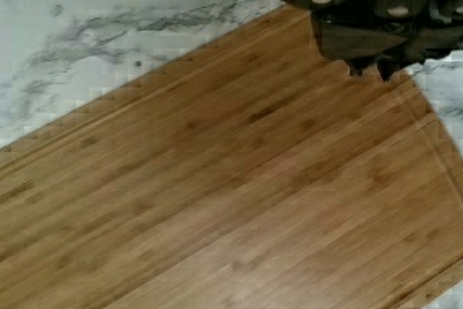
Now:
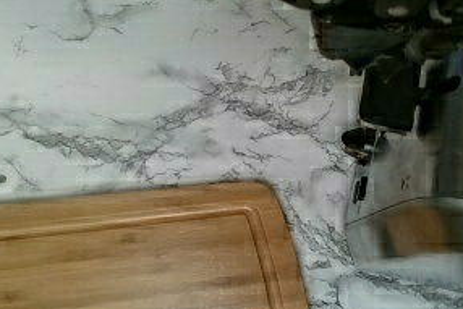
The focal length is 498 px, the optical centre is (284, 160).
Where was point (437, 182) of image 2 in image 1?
out of view
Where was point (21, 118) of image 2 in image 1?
[130, 19]
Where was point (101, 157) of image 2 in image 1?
[200, 23]
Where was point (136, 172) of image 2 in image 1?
[230, 22]
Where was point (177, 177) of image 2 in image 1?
[258, 14]
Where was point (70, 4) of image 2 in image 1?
out of view
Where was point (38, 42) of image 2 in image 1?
out of view
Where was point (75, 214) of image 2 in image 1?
[207, 57]
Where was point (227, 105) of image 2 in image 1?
out of view
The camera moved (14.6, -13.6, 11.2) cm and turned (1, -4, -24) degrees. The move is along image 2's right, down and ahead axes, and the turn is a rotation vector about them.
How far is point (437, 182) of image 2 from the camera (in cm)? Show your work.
Same point in image 1: out of view, so can't triangulate
Estimated depth: about 21.7 cm
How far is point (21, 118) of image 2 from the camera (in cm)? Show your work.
Same point in image 1: (130, 19)
Lens distortion: small
Corrected for the turn = (130, 19) rotated by (-1, 4, 24) degrees = (234, -12)
Parallax in x = 234 - 21 = 213 px
Pixels from centre = 234 - 284 = -50 px
Depth = (focal length * move right - pixels from centre * move ahead) / parallax = (498 * 14.6 - (-50) * 11.2) / 213 = (7270.8 - (-560)) / 213 = 7830.8 / 213 = 36.8 cm
